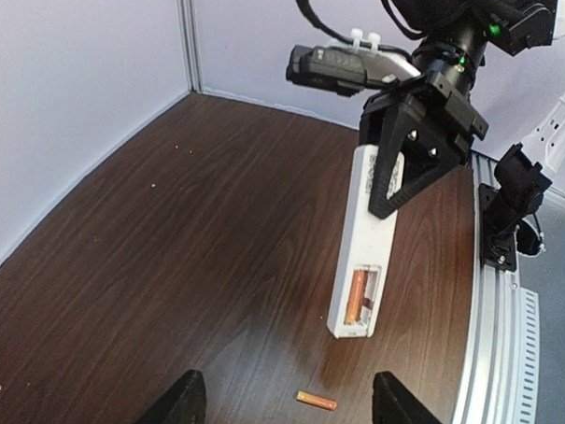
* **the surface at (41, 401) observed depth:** 26.1 cm
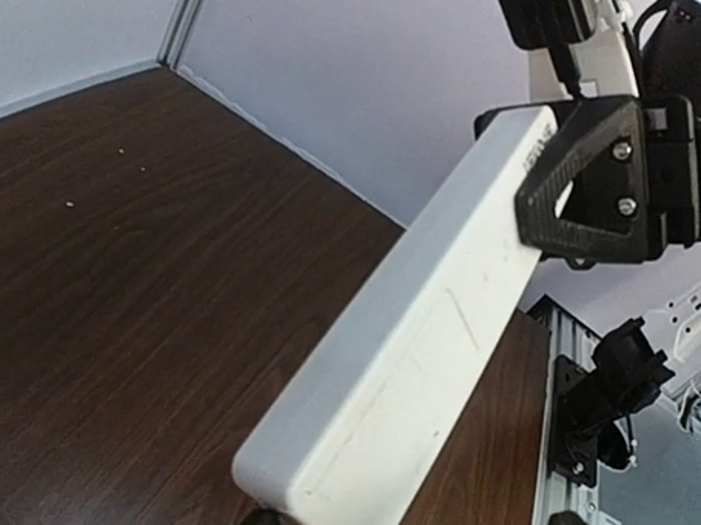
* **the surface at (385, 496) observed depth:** 10.0 cm
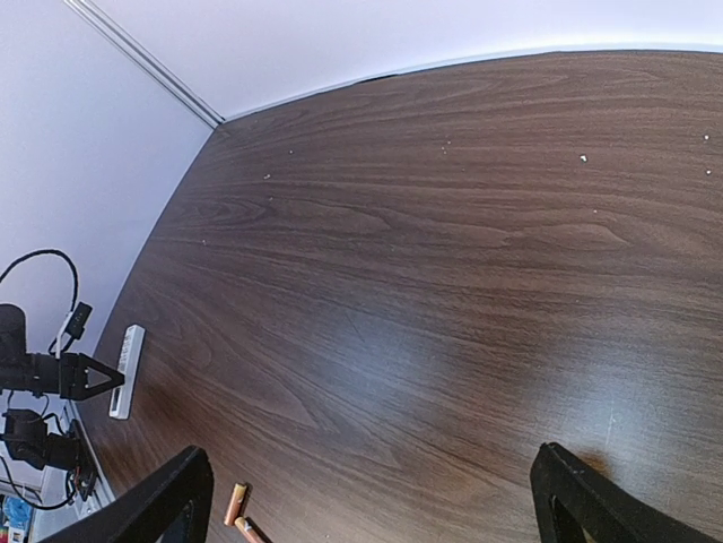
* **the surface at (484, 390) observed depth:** 23.5 cm
